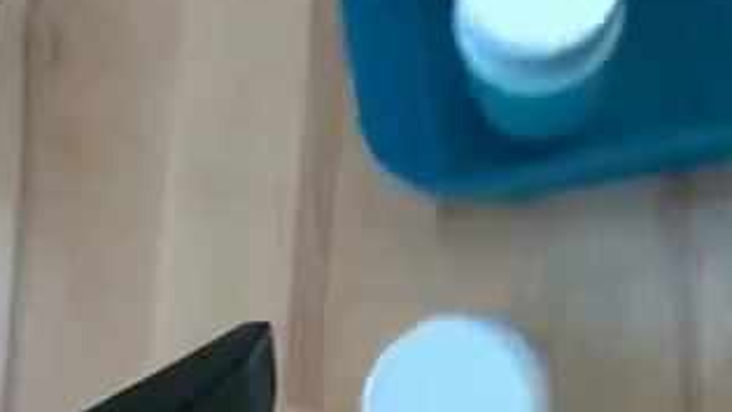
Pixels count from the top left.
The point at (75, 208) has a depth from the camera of 0.28 m.
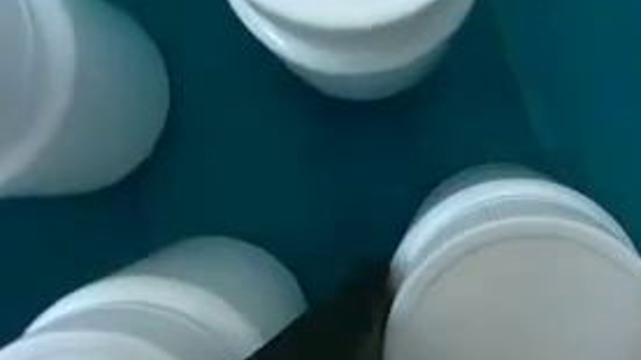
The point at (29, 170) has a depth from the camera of 0.12 m.
